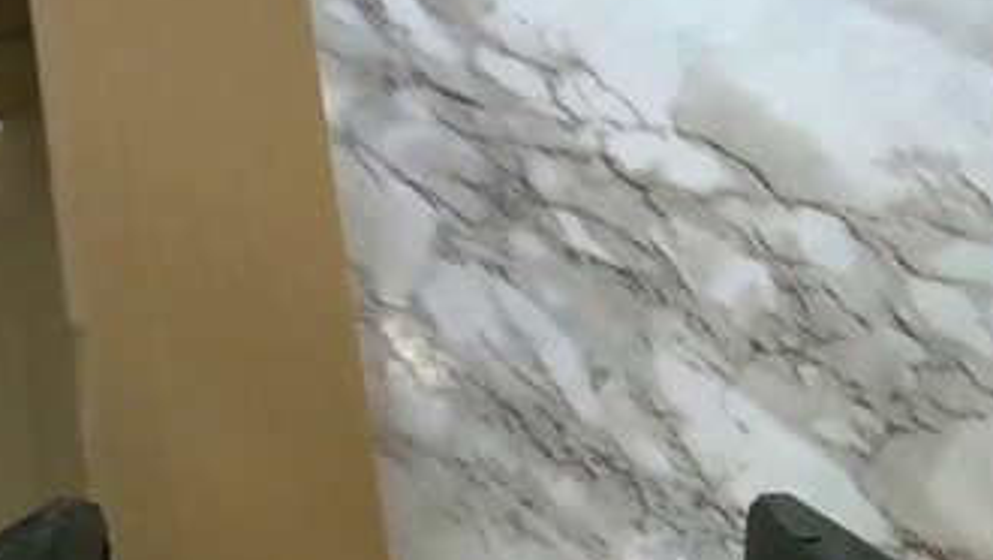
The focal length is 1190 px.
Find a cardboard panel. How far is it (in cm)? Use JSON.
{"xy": [206, 423], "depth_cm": 19.4}
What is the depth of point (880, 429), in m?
0.31
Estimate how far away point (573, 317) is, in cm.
31.5
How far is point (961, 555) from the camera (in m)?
0.31
